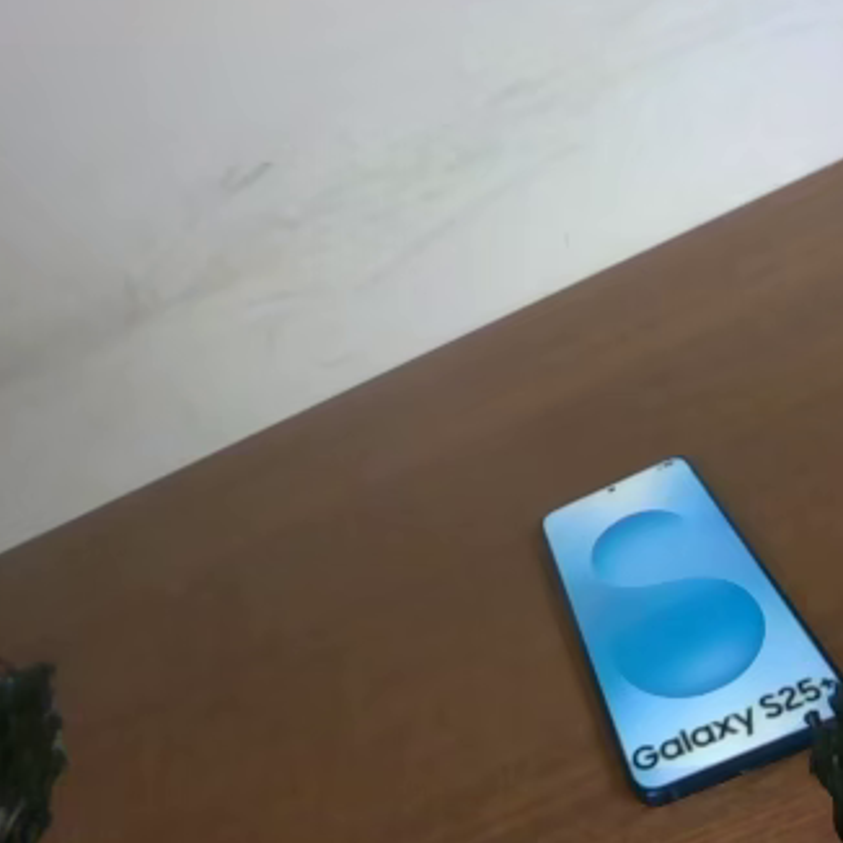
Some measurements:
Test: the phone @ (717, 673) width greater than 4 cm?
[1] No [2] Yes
[2]
